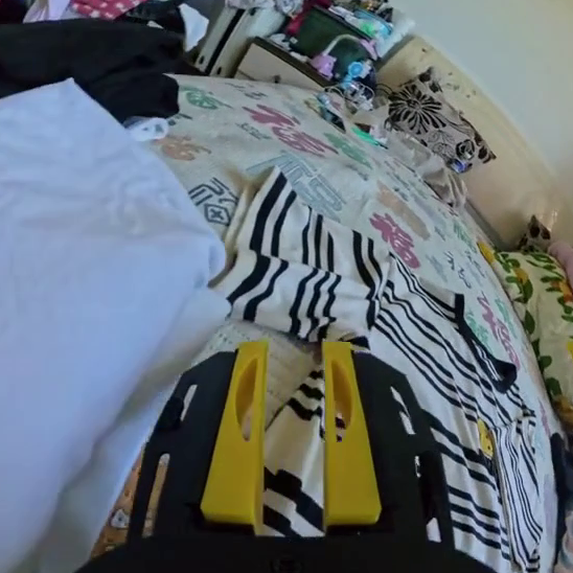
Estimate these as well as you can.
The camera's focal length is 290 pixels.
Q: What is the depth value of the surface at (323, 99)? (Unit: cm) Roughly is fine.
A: I'd estimate 102 cm.
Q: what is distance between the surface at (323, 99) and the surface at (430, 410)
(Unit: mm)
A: Around 1127 mm.
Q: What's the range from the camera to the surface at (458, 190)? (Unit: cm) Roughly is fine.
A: Somewhere near 125 cm.
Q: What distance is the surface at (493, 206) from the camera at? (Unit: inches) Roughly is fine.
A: Roughly 61 in from the viewpoint.
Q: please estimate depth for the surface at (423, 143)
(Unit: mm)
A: It's about 1404 mm away.
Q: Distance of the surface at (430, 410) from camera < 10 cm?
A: No
